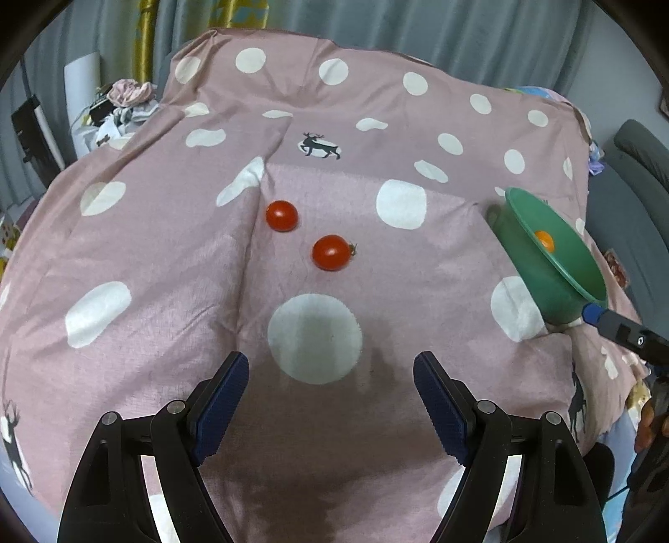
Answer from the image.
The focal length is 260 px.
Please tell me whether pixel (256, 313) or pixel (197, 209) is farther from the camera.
pixel (197, 209)
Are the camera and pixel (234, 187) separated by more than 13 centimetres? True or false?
true
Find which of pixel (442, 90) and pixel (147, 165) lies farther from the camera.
pixel (442, 90)
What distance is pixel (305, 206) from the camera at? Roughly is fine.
26 centimetres
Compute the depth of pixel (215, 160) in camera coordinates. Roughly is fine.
29 centimetres
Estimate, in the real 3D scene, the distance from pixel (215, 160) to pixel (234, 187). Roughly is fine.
12 centimetres
